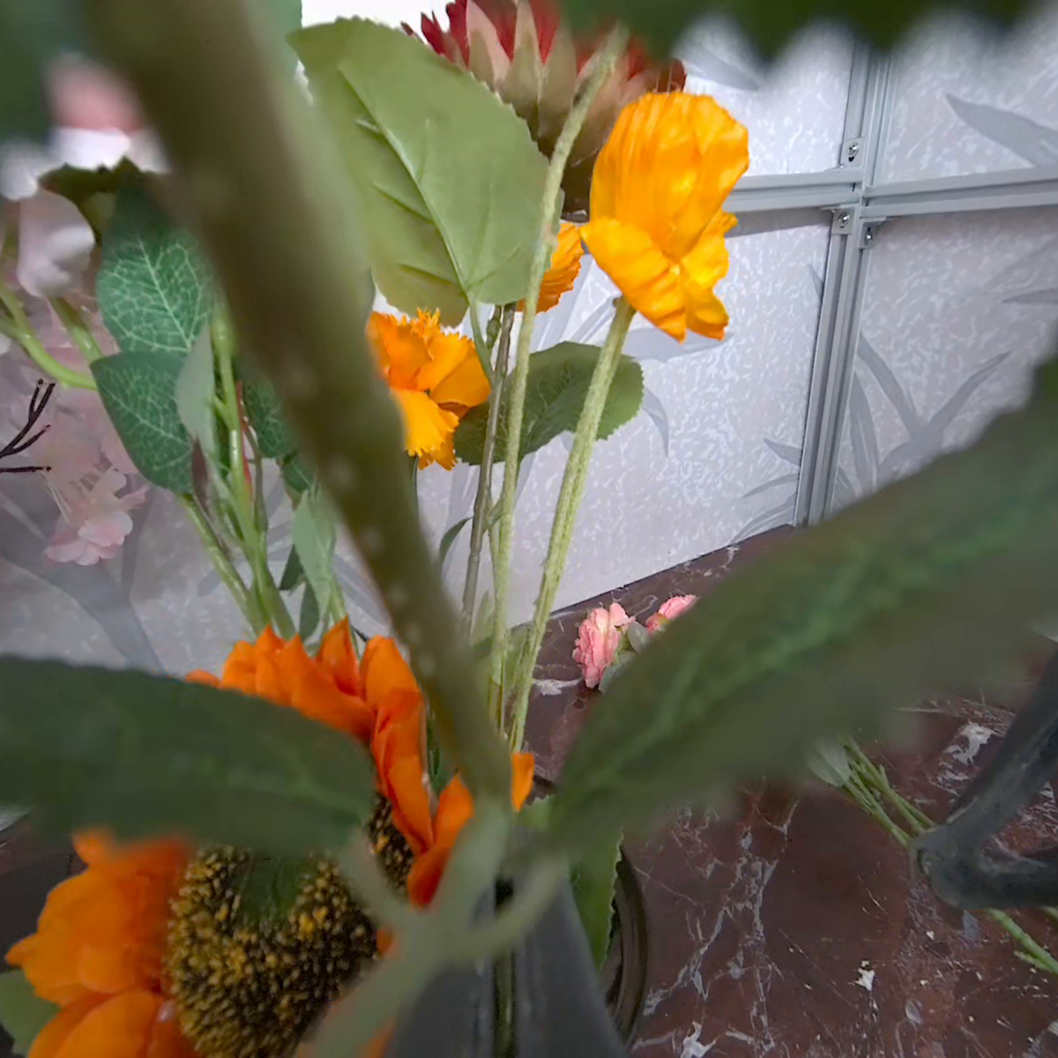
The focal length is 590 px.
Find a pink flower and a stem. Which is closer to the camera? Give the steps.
Pink flower: pixel (601, 626), depth ≈ 53.2 cm
Stem: pixel (572, 487), depth ≈ 19.5 cm
Depths: 19.5 < 53.2
Answer: stem
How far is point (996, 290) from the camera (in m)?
0.600
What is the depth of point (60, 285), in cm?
14.4
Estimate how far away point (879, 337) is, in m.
0.713
